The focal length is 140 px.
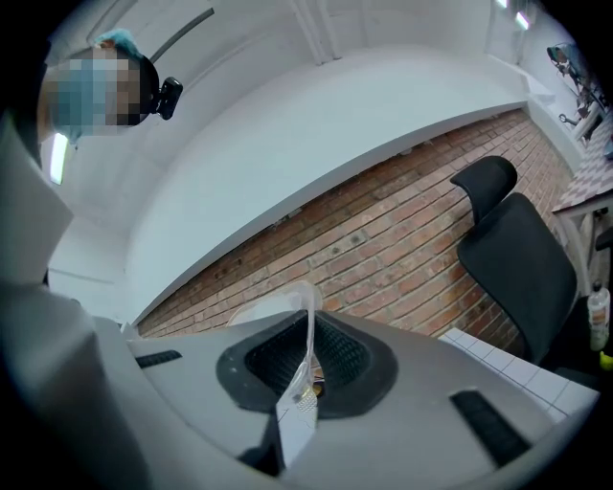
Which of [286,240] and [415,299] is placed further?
[286,240]

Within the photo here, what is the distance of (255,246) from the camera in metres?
0.685

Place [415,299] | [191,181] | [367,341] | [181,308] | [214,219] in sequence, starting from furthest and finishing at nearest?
[191,181] > [181,308] > [214,219] > [415,299] > [367,341]

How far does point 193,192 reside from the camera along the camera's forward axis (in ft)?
2.618

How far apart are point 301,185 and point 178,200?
40.97 inches

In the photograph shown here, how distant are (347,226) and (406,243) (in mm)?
234

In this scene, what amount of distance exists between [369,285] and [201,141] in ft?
5.777

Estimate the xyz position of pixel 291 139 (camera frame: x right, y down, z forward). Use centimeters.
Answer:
(-8.8, -49.1, 60.4)

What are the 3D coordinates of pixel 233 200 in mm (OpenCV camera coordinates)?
(-360, -195, 620)

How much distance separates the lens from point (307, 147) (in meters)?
0.552

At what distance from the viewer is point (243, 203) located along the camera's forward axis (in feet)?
1.932

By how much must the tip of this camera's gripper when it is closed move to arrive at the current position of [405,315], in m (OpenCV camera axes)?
(0.334, 0.199, 0.307)

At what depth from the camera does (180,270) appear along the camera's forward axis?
2.144 feet

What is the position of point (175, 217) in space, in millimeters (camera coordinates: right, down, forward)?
(-965, -175, 815)

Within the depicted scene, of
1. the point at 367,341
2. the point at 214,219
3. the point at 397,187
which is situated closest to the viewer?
the point at 367,341

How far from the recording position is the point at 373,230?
0.526 metres

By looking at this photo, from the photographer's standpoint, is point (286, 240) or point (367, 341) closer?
point (367, 341)

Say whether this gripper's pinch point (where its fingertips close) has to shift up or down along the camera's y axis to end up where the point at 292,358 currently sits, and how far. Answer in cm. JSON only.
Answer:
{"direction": "down", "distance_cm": 3.1}

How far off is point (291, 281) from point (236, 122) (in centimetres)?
128.4

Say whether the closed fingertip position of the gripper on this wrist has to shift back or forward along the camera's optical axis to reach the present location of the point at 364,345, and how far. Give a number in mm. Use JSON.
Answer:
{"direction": "back", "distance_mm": 48}

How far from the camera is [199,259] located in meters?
0.610

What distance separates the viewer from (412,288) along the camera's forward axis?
0.429 m

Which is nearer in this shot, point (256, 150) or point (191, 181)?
point (256, 150)

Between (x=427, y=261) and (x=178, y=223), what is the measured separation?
136.4 centimetres

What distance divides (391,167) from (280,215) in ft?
1.766

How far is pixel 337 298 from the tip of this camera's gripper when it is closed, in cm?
44.1

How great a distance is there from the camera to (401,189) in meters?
0.523
